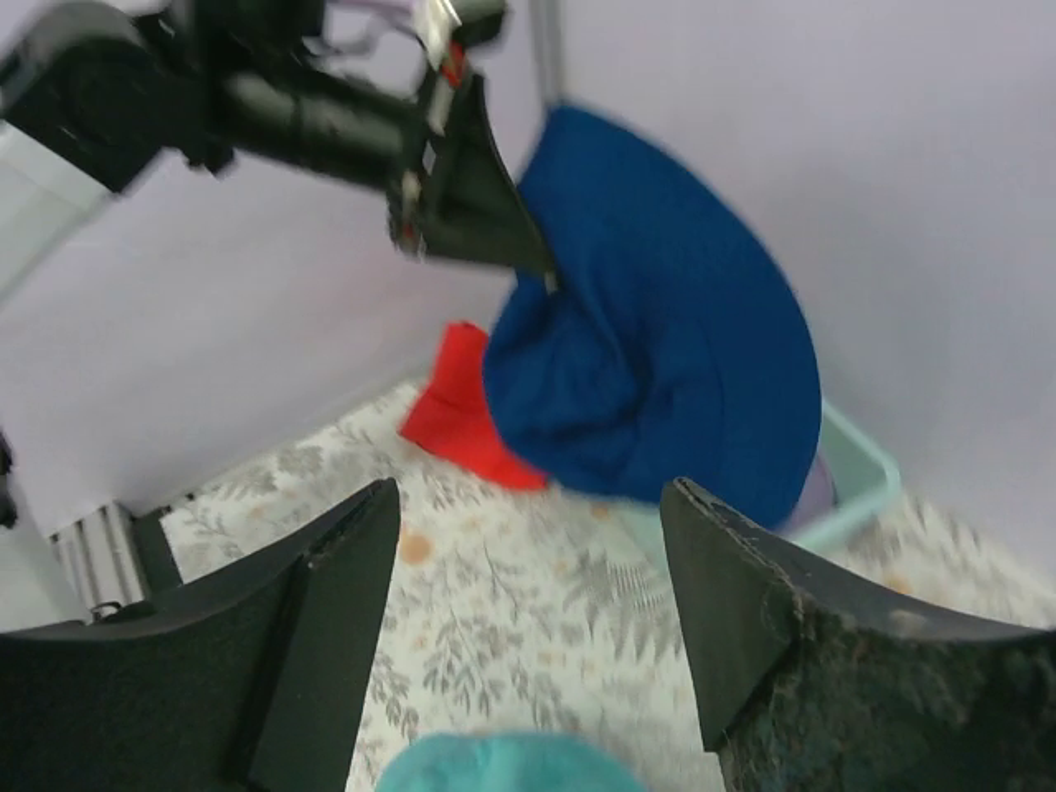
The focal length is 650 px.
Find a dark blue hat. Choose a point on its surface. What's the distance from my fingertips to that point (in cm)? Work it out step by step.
Where the fingertips would meet: pixel (530, 484), depth ~ 14.9 cm
Dark blue hat: pixel (665, 367), depth ~ 37.1 cm
Forward = object depth - fingertip depth = 37.1 - 14.9 = 22.2 cm
Right of the fingertips ~ 7.6 cm
Down from the fingertips ~ -3.9 cm
Total distance = sqrt(forward**2 + right**2 + down**2) = sqrt(22.2**2 + 7.6**2 + (-3.9)**2) = 23.8 cm
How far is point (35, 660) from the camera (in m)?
0.04
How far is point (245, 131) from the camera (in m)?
0.34
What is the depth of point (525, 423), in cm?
40.7
